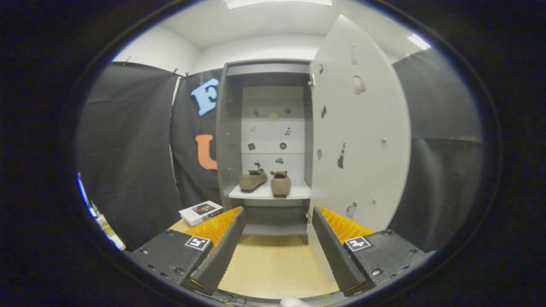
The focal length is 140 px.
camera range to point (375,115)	165 mm
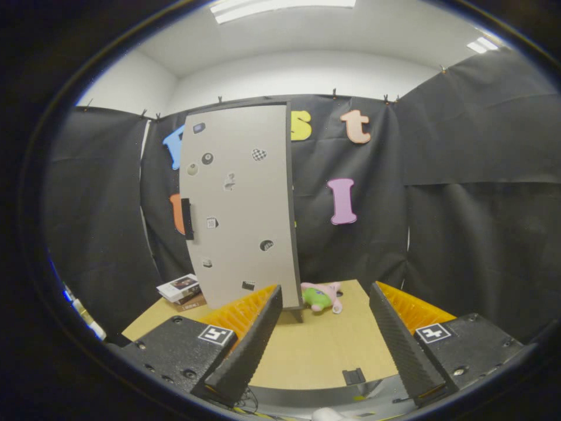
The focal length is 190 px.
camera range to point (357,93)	1068 mm
